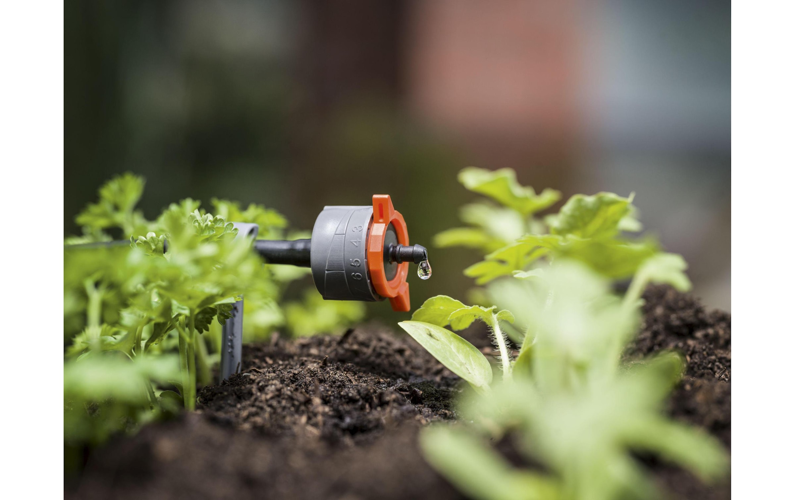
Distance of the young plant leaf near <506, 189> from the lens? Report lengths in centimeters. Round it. about 18 centimeters
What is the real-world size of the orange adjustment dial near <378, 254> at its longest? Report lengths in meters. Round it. about 0.03 meters
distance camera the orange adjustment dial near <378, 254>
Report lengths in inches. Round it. about 5 inches
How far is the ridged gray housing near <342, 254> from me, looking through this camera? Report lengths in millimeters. about 136 millimeters
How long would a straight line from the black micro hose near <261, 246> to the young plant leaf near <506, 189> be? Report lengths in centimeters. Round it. about 8 centimeters
